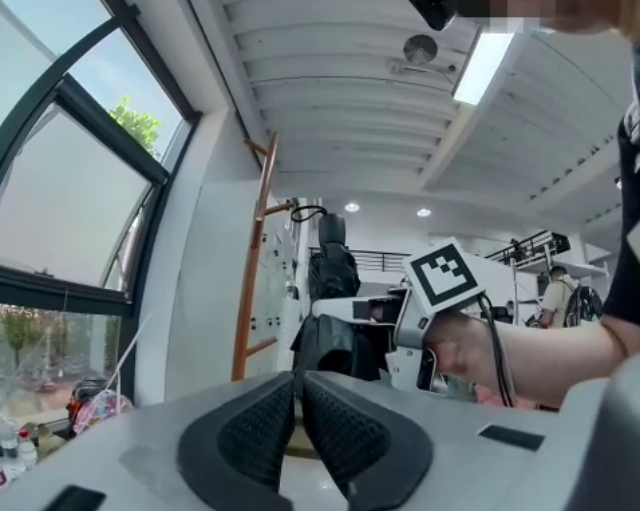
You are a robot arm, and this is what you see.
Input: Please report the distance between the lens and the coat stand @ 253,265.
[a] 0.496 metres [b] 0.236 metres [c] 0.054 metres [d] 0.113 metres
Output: [a] 0.496 metres
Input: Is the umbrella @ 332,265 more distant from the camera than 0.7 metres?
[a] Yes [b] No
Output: [b] No
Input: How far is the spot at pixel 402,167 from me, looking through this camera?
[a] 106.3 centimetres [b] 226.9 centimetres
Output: [b] 226.9 centimetres
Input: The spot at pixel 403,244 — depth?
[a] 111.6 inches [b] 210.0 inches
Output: [b] 210.0 inches
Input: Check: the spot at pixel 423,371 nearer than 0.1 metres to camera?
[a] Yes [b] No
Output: [b] No
